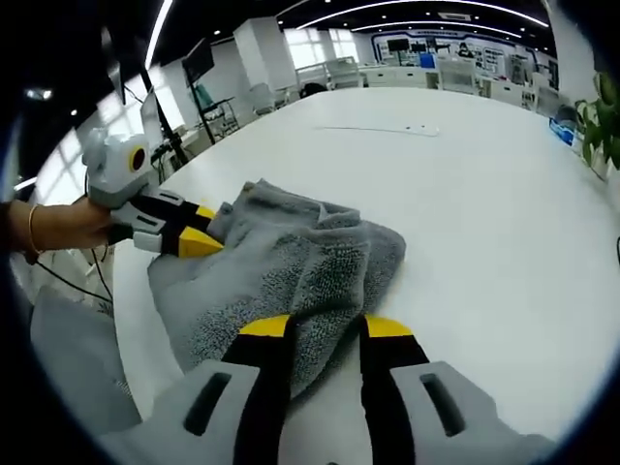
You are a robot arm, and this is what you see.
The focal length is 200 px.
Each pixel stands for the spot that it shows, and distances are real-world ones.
* **est. distance the point at column 329, row 236 to the point at column 447, row 237:** 4 inches
* **the point at column 288, row 211 camera depth:** 7 inches
* **the point at column 274, row 83 range from camera:** 139 inches
* **the point at column 306, row 283 camera range:** 4 inches
* **the point at column 235, row 77 camera distance:** 143 inches
* **Distance (the point at column 306, row 283, the point at column 188, row 356):** 4 inches
* **the point at column 447, row 237 or the point at column 188, row 356 farther away:** the point at column 447, row 237
